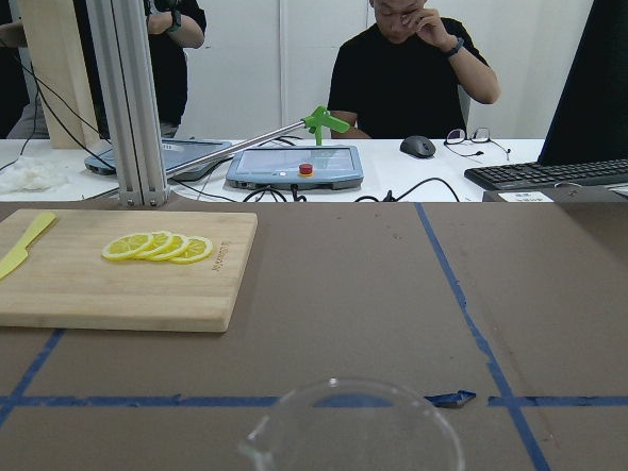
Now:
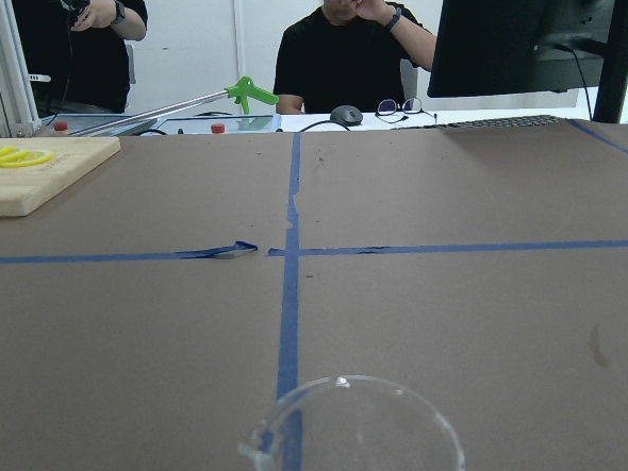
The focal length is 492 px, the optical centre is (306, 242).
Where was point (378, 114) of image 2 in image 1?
[446, 142]
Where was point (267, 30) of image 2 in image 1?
[311, 30]
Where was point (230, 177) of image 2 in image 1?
[389, 275]
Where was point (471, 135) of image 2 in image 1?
[590, 215]
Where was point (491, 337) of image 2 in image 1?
out of view
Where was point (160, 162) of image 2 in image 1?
[306, 246]
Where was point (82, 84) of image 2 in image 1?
hidden
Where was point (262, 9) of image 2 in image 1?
[307, 9]
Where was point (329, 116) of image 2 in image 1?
[399, 144]
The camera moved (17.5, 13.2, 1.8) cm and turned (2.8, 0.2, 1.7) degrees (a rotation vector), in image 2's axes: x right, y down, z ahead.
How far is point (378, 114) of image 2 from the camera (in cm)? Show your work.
Same point in image 1: (446, 142)
Lens distortion: small
With the camera's turn undone = (446, 142) rotated by (-2.8, -0.2, -1.7) degrees = (440, 163)
Parallax in x = 440 − 378 = 62 px
Pixels from centre = 440 − 306 = 134 px
Depth = (focal length × move right − pixels from centre × move ahead) / parallax = (492 × 17.5 − 134 × 1.8) / 62 = (8610 − 241.2) / 62 = 8368.8 / 62 = 135.0 cm
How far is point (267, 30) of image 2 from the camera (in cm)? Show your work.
Same point in image 1: (311, 30)
Lens distortion: small
With the camera's turn undone = (311, 30) rotated by (-2.8, -0.2, -1.7) degrees = (303, 58)
Parallax in x = 303 − 267 = 36 px
Pixels from centre = 303 − 306 = -3 px
Depth = (focal length × move right − pixels from centre × move ahead) / parallax = (492 × 17.5 − (-3) × 1.8) / 36 = (8610 − (-5.4)) / 36 = 8615.4 / 36 = 239.3 cm
